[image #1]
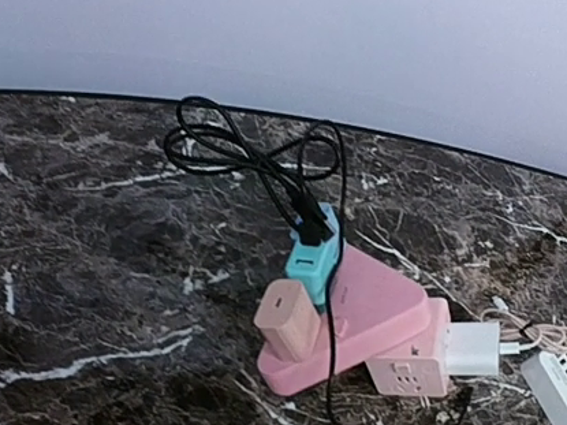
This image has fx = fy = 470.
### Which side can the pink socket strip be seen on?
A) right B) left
A) right

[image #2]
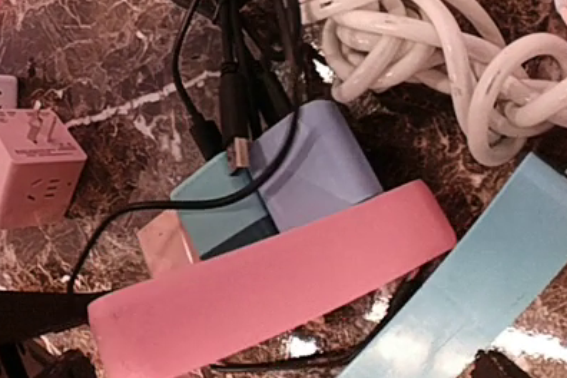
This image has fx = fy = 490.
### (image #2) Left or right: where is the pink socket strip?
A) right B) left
B) left

